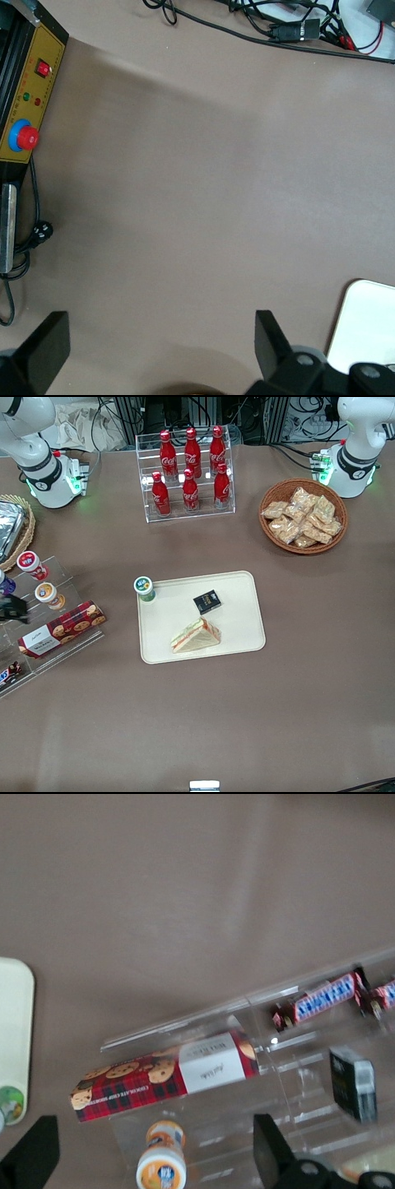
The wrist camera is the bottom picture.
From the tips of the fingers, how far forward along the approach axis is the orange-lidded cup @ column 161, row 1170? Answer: About 19.4 cm.
